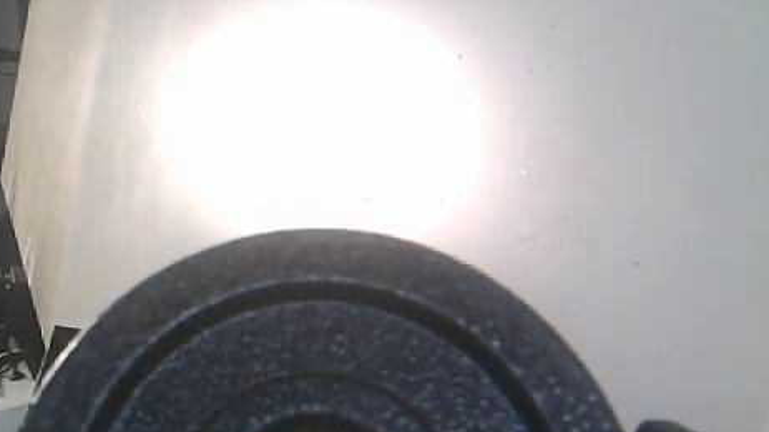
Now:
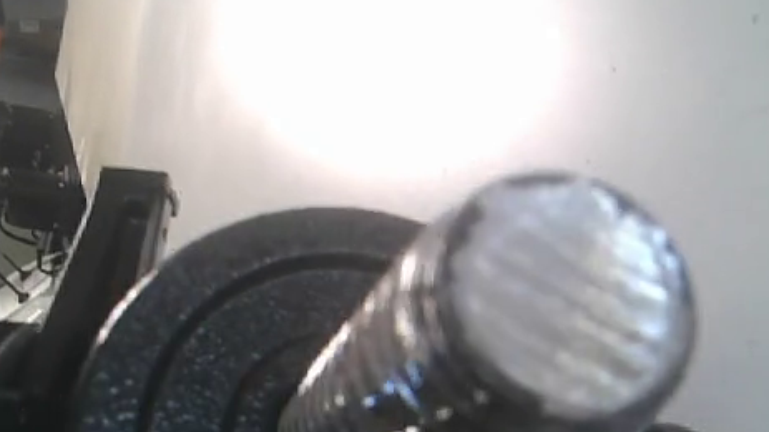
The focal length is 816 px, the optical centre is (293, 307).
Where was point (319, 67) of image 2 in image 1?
[239, 179]
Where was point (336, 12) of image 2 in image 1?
[251, 133]
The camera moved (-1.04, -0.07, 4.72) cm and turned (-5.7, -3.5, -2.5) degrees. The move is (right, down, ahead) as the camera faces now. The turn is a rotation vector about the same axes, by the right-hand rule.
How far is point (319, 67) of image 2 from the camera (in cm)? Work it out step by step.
In image 1: (239, 179)
Lens distortion: small
Without the rotation = (239, 179) rotated by (5.7, 3.5, 2.5) degrees = (296, 93)
Shift in y = 93 - 67 = 26 px
Pixels from centre = 93 - 307 = -214 px
Depth = (focal length * move down - pixels from centre * move ahead) / shift = (816 * (-0.07) - (-214) * 4.72) / 26 = (-57.12 - (-1010.08)) / 26 = 952.96 / 26 = 36.7 cm
